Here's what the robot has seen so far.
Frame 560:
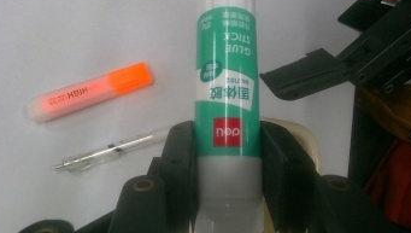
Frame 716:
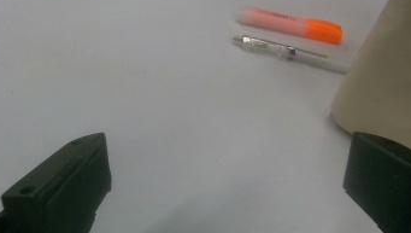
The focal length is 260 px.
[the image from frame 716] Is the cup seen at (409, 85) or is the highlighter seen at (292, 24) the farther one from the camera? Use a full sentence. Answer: Comparing the highlighter seen at (292, 24) and the cup seen at (409, 85), the more distant object is the highlighter.
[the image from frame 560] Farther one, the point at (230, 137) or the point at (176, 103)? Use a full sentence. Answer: For the point at (230, 137) versus the point at (176, 103), the deeper object is the point at (176, 103).
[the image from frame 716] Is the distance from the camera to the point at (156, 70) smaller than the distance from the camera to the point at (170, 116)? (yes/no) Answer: No
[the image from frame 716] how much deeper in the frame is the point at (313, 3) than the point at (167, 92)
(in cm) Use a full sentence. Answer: Depth-wise, the point at (313, 3) exceeds the point at (167, 92) by 17.8cm.
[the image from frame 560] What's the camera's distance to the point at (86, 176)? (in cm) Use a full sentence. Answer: Seen from the camera, the point at (86, 176) lies at a depth of 24.1cm.
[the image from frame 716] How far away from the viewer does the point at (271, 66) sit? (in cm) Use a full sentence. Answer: The camera sees the point at (271, 66) at a depth of 25.0cm.
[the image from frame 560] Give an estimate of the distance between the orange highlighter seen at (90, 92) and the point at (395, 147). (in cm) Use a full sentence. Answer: The estimated distance from the point at (395, 147) to the orange highlighter seen at (90, 92) is 39.3cm.
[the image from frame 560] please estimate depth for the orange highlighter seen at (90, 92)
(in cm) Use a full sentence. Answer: From where the picture was taken, the orange highlighter seen at (90, 92) is about 25.2cm away.
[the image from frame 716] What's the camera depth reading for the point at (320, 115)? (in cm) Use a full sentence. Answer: The point at (320, 115) has a depth from the camera of 20.8cm.
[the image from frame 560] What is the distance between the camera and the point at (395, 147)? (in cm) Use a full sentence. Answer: The camera's distance to the point at (395, 147) comes out to 35.9cm.
